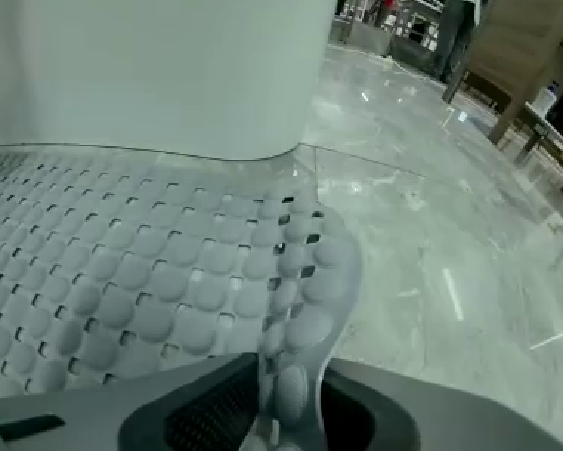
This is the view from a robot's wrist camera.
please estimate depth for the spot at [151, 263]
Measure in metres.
0.140 m.

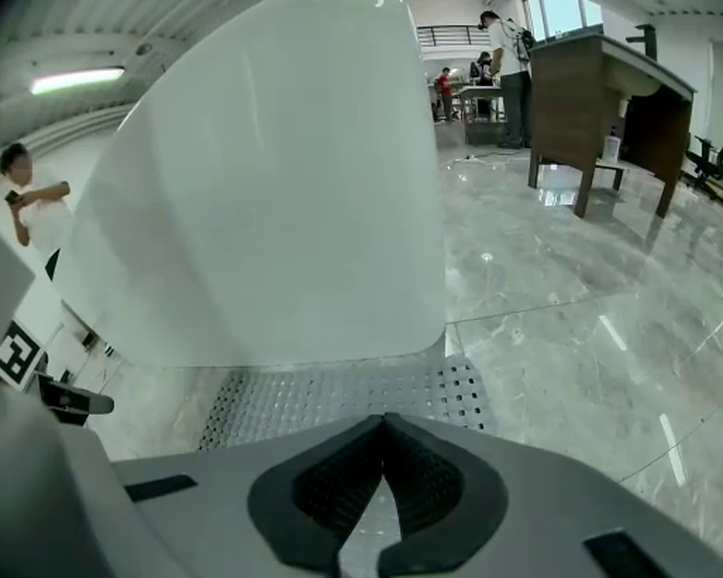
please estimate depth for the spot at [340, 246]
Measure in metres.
0.284 m.

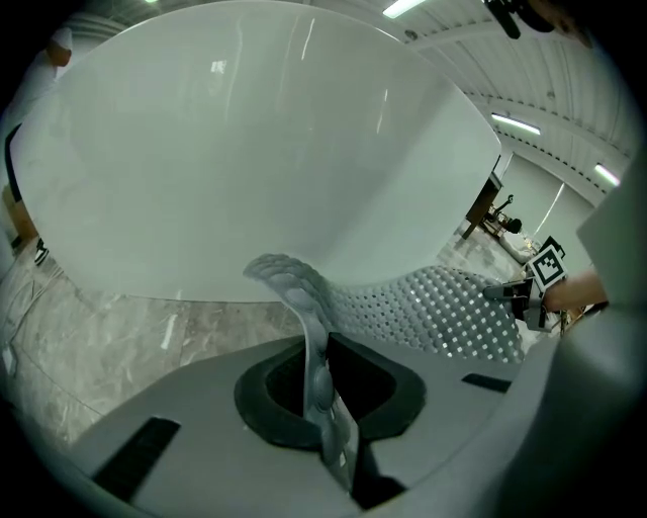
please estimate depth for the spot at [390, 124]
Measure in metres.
0.158 m.

